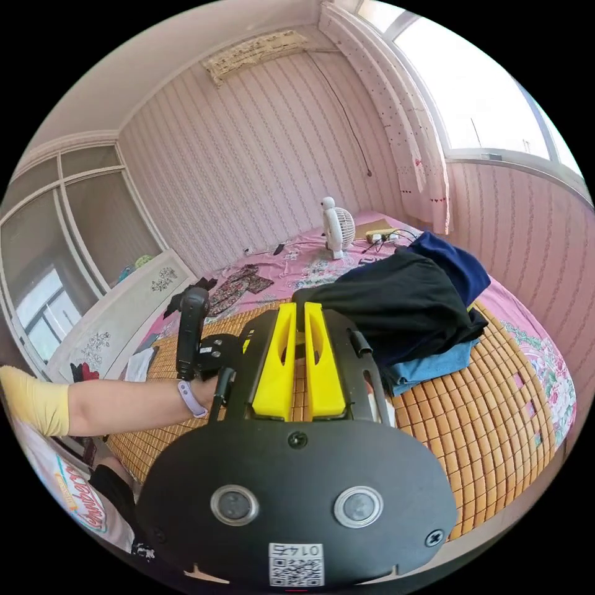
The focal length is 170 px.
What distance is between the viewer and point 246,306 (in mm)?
798

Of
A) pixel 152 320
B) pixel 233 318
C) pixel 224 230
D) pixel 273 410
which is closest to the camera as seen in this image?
pixel 273 410

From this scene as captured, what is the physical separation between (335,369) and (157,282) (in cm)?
186.0

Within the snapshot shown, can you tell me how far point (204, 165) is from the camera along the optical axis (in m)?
1.14

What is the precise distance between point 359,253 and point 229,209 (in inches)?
51.14

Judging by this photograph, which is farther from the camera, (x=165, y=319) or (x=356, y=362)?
(x=165, y=319)

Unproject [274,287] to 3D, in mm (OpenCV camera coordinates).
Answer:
(-124, -69, 840)

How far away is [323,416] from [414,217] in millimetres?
1797

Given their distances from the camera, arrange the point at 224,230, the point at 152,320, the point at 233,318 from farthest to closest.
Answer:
the point at 224,230 → the point at 152,320 → the point at 233,318

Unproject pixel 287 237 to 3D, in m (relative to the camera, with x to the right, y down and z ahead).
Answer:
(-0.117, -0.623, 1.595)

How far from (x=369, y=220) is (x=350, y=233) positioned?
0.50m

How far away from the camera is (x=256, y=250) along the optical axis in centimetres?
166.1

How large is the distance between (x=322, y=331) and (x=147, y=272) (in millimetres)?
1856

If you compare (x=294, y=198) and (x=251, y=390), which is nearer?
(x=251, y=390)

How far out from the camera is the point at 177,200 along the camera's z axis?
1.30 m

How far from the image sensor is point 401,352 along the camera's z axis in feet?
0.79

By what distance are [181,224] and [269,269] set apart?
49.75 inches

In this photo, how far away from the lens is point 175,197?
4.197ft

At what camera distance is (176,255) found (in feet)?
5.26

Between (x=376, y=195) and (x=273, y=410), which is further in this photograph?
(x=376, y=195)

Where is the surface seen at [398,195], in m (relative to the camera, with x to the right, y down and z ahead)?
(0.959, -1.023, 1.319)

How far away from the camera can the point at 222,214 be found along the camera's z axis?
1.45 metres

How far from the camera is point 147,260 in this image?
4.327ft
